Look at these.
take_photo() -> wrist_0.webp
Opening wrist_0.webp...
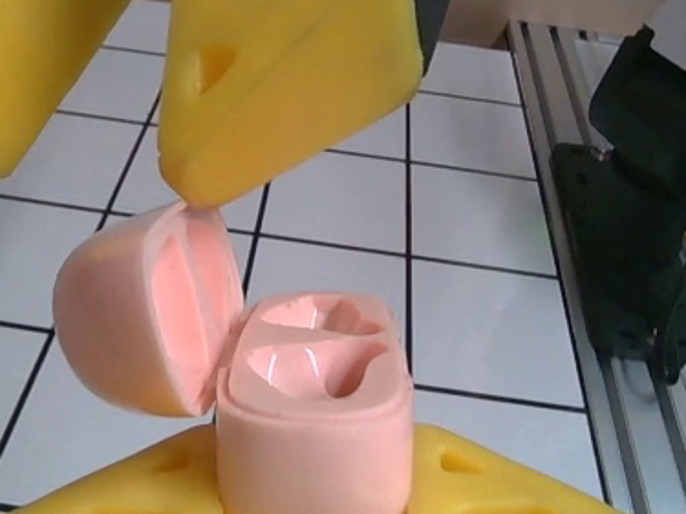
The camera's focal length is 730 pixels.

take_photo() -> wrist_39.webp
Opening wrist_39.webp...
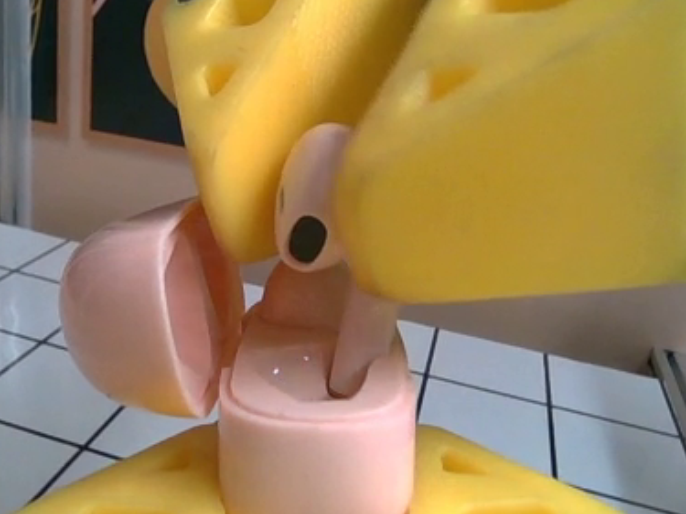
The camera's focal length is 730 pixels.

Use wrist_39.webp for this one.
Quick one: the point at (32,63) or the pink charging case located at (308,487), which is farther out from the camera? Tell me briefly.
The point at (32,63).
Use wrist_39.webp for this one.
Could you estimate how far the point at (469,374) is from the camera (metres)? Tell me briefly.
Around 0.632 m.
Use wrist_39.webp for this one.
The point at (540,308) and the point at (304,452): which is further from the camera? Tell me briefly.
I'd go with the point at (540,308).
